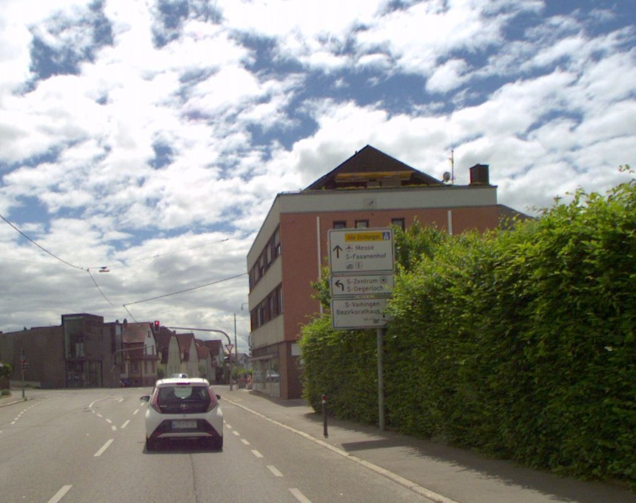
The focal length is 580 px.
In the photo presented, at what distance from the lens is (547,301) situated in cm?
771

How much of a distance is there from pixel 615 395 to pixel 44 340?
7667 cm

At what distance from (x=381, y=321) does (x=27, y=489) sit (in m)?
8.94

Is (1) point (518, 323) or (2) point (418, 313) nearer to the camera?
(1) point (518, 323)

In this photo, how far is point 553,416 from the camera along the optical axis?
8.17 meters

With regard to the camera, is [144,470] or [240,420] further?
[240,420]

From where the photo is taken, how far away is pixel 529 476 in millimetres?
7818

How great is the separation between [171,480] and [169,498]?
46.8 inches

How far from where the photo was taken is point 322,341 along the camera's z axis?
18141 mm

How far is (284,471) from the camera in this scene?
8622 millimetres

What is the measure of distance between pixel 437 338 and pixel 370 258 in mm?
3621

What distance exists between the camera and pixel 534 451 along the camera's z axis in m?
8.47

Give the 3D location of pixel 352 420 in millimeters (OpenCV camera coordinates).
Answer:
(916, 4634, 16397)

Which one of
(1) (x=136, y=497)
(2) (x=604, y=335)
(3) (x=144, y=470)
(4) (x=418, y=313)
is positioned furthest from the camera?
(4) (x=418, y=313)

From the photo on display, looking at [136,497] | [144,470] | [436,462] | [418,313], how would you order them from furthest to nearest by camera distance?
[418,313], [436,462], [144,470], [136,497]

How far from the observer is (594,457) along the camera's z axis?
7449 mm

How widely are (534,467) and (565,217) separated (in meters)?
3.27

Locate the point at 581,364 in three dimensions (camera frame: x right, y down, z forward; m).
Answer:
(2.96, 1.36, 7.55)

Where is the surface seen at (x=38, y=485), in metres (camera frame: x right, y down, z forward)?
(-3.83, 3.12, 7.06)

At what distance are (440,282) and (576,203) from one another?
290 cm

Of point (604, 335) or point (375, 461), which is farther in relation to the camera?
point (375, 461)

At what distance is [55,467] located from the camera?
8.68 metres

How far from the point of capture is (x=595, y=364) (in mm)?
7349
